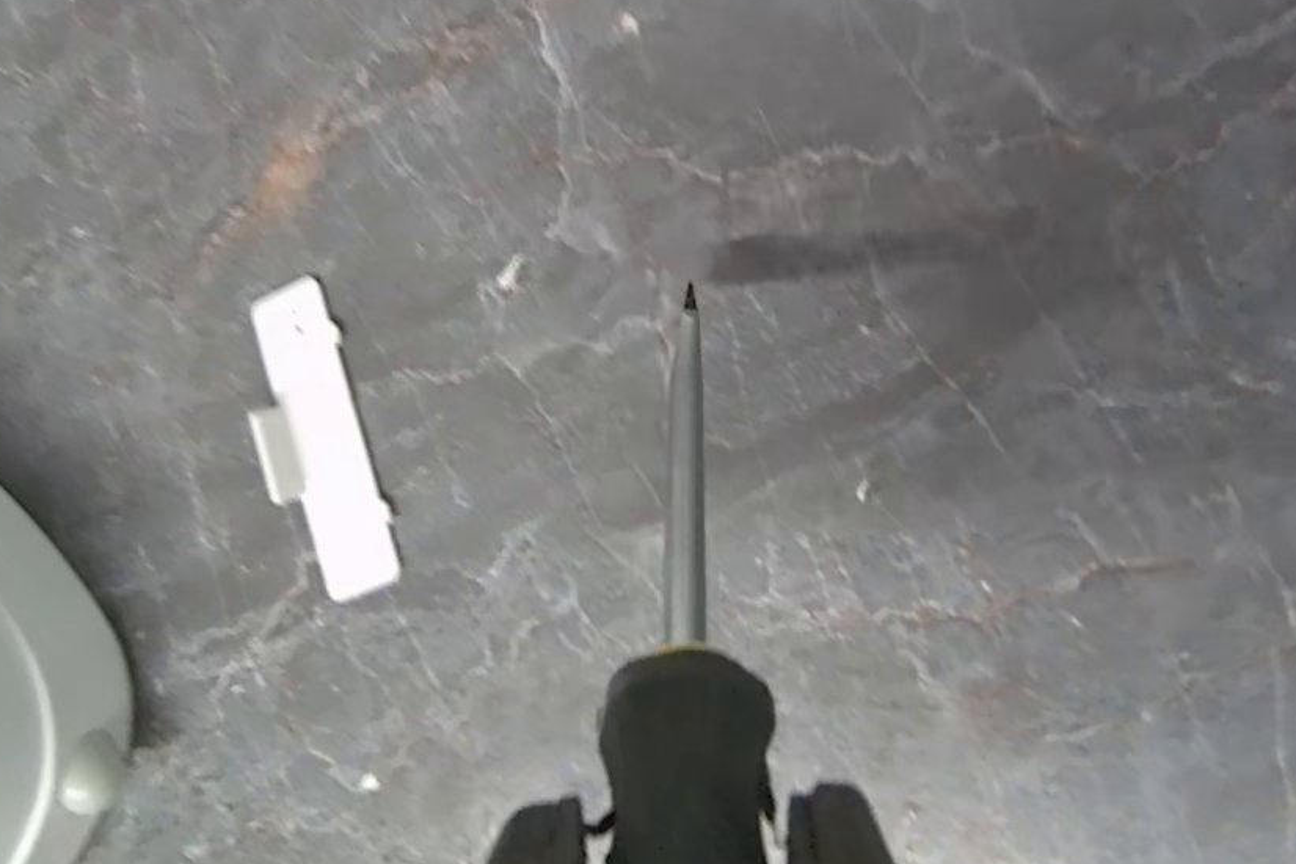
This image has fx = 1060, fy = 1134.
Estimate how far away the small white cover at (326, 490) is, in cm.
19.9
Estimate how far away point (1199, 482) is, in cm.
15.9
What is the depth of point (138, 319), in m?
0.23
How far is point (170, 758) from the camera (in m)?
0.22
